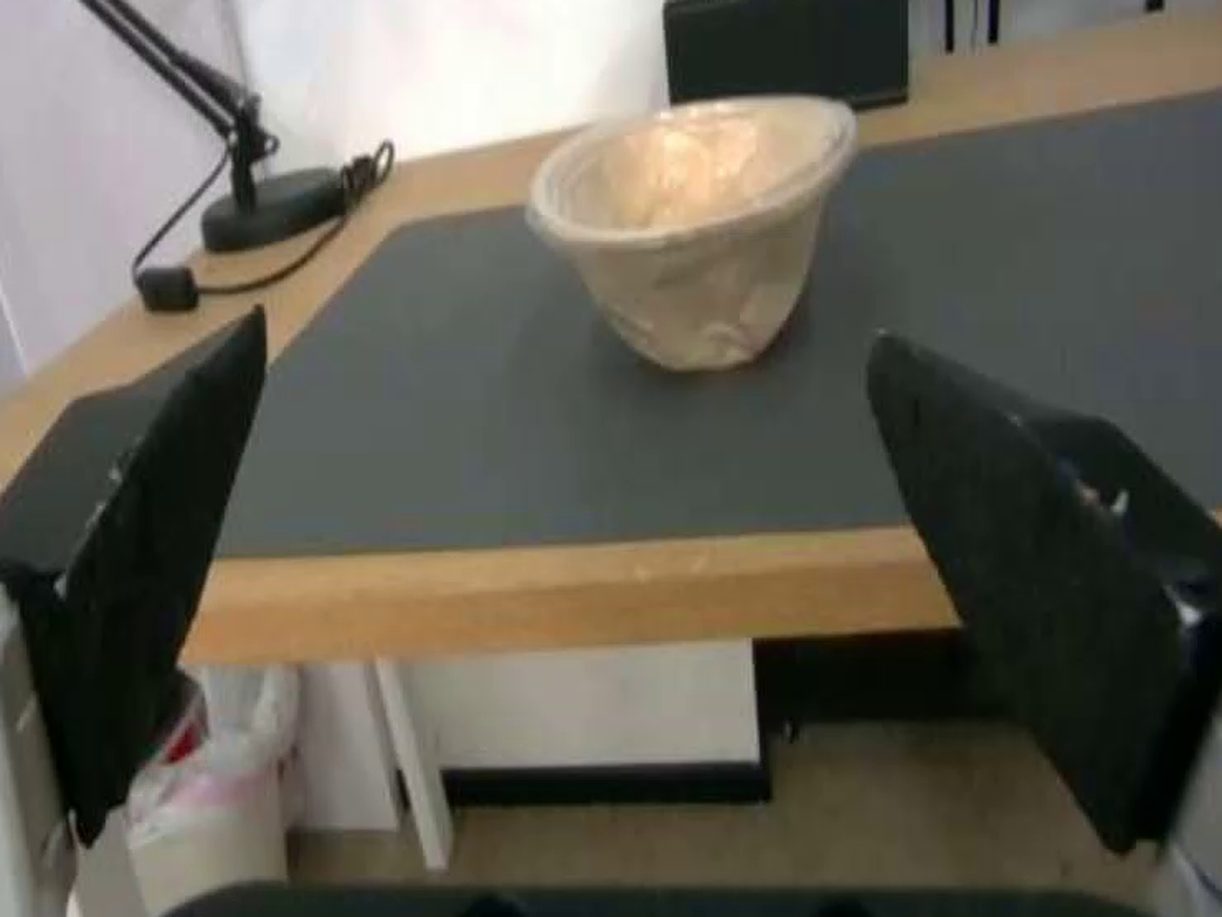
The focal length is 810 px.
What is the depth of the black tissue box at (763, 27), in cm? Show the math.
Actual size ≈ 19.6 cm
Edges: (664, 27), (907, 27)
Size in pixels = 907 − 664 = 243 px
Distance from the camera = focal length × actual size / size in pixels = 810 × 19.6 / 243 = 65.3 cm
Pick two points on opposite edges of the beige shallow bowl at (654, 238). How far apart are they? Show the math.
Actual size ≈ 11.2 cm
Edges: (553, 246), (818, 227)
Size in pixels = √((818 − 553)² + (246 − 227)²) = 266 px
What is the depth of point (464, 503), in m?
0.34
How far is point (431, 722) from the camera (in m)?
1.22
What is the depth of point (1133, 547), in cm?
7.8
